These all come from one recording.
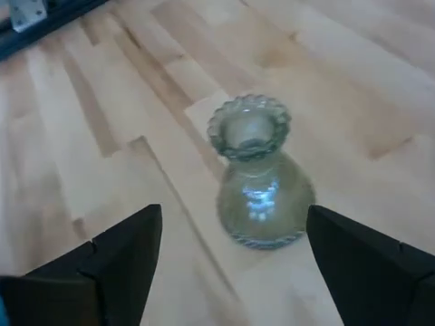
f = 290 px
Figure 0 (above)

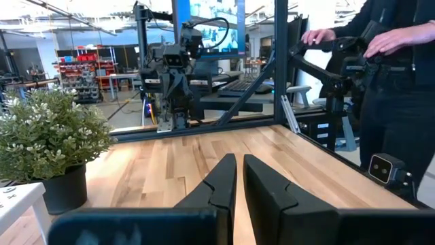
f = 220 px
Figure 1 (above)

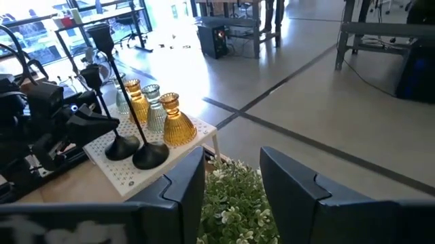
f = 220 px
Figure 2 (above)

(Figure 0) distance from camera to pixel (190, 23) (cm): 35.3
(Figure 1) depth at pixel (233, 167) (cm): 8.7
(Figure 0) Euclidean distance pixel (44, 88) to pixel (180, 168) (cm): 23.0
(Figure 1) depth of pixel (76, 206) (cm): 36.0
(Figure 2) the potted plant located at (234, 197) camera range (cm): 24.4
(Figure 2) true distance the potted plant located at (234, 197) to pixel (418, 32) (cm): 270.0
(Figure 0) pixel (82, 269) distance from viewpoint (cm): 6.0
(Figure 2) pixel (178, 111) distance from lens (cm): 43.0
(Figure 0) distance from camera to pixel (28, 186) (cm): 27.3
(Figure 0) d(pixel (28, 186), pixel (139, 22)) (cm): 24.7
